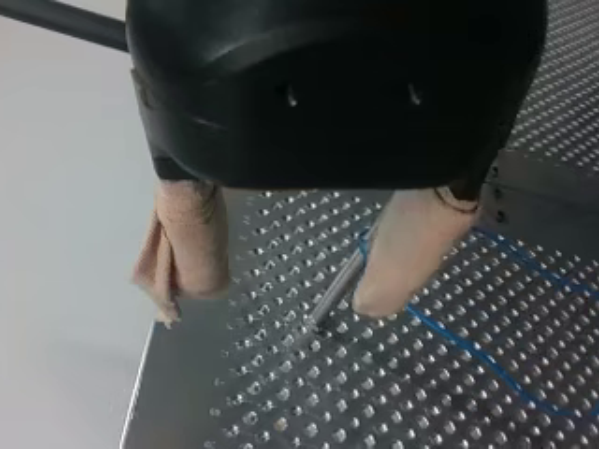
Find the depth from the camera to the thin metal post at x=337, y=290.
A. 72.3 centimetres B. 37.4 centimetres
B
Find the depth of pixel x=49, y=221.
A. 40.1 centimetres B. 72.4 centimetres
A
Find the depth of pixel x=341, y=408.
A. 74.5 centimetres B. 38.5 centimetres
B
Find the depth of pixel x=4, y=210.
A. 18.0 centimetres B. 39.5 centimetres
B
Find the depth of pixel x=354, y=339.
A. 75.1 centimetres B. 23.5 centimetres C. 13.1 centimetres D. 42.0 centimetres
D
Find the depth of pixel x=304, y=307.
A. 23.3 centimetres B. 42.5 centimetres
B
